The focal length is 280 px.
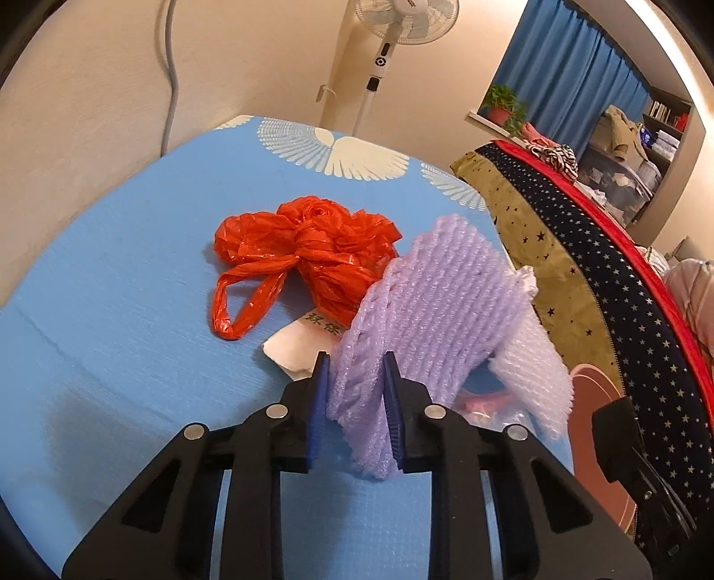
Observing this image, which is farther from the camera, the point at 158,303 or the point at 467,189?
the point at 467,189

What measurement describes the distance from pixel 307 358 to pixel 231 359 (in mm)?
44

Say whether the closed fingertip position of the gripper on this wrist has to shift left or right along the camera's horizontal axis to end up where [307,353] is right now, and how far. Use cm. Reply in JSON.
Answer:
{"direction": "left", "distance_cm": 2.7}

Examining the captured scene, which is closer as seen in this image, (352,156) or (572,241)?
(352,156)

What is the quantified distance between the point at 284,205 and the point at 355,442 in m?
0.15

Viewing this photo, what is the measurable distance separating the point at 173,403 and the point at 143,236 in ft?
0.46

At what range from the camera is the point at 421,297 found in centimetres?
13.9

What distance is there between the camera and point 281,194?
0.884 feet

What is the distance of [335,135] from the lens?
0.43 metres

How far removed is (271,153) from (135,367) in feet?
1.07

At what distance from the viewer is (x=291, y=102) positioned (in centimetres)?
69.7

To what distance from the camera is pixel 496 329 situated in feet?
0.47

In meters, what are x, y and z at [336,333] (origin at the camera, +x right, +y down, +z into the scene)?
(-0.013, 0.026, 0.165)

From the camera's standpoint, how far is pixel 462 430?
0.221ft

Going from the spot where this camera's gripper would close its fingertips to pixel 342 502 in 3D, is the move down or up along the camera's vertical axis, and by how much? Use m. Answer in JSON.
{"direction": "down", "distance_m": 0.067}

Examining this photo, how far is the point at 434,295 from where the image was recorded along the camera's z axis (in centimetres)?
14.1

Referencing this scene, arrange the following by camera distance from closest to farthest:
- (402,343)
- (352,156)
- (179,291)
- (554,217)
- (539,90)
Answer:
(402,343)
(179,291)
(352,156)
(554,217)
(539,90)

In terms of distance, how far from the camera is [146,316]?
0.13 m

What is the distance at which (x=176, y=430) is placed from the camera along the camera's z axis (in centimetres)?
10.0

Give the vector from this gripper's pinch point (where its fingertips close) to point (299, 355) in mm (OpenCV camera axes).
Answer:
(-31, 0, 12)

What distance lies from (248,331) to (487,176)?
0.98 metres

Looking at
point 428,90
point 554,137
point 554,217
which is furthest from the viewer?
point 554,137

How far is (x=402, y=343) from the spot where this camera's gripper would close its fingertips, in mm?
24

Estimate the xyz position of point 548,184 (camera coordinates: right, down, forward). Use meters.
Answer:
(0.496, -0.279, 0.549)

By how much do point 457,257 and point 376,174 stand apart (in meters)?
0.28

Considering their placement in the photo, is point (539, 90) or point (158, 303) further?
point (539, 90)

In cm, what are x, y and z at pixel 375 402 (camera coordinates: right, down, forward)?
(0.8, 4.8, 11.3)
